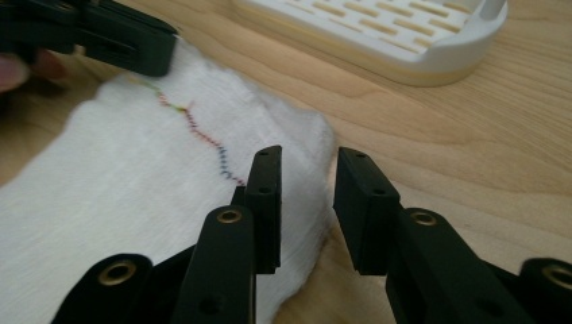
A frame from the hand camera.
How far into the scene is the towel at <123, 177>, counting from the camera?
approx. 12.9cm
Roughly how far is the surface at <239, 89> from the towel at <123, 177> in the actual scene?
approx. 6.6cm
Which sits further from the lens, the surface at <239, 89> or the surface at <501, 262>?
the surface at <239, 89>
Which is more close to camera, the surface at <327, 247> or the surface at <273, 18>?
the surface at <327, 247>
